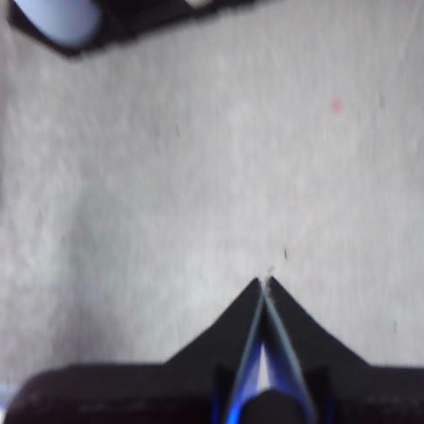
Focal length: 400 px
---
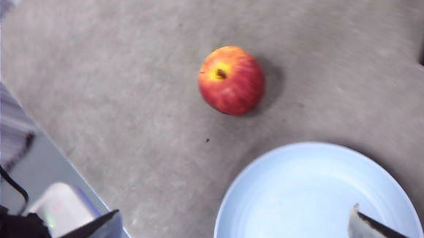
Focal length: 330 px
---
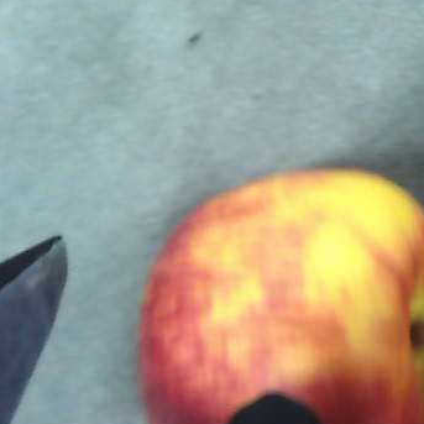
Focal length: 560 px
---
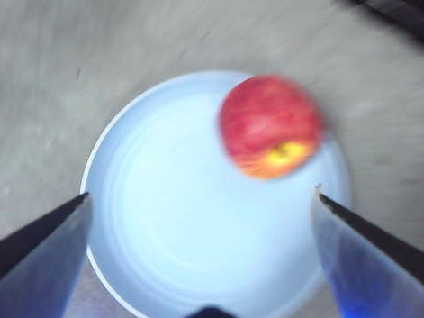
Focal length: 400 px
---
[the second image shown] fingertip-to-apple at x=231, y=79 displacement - Left 0.7 centimeters, up 2.1 centimeters, forward 23.5 centimeters
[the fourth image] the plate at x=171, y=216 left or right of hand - Left
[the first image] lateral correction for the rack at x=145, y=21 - Left
